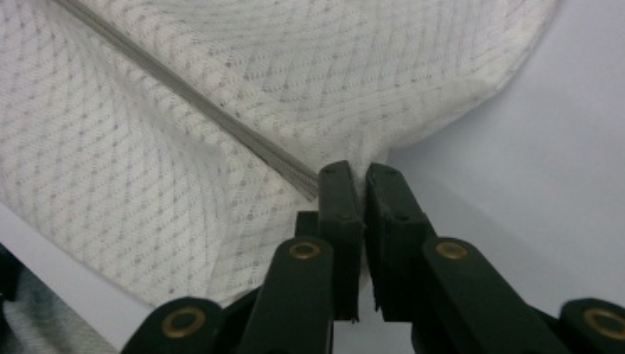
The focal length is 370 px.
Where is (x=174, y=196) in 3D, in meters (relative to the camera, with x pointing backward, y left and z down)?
(-0.138, 0.051, 0.007)

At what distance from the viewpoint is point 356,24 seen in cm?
14.9

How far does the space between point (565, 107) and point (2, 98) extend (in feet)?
0.751

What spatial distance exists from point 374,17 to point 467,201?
8.3cm

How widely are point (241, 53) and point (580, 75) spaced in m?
0.134

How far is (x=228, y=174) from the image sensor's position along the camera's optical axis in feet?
0.427

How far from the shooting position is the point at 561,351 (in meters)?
0.046

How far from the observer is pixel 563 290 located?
130mm

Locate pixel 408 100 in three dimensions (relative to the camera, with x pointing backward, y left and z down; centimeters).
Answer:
(-12.6, -3.4, -2.7)

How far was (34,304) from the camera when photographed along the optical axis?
0.718ft

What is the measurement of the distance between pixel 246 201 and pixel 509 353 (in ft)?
0.309

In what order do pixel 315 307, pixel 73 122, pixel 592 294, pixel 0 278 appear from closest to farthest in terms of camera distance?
pixel 315 307, pixel 592 294, pixel 73 122, pixel 0 278

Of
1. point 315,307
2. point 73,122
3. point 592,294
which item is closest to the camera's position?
point 315,307

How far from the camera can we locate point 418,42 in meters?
0.144

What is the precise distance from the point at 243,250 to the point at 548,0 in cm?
15.6

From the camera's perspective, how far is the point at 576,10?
0.473ft

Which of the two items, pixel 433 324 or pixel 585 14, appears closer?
pixel 433 324

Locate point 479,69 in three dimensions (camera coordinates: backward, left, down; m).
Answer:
(-0.137, -0.064, -0.041)

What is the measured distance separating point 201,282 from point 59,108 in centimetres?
9.6

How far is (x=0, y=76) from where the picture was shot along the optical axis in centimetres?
15.9

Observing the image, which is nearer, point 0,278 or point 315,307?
point 315,307

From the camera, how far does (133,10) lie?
0.140m
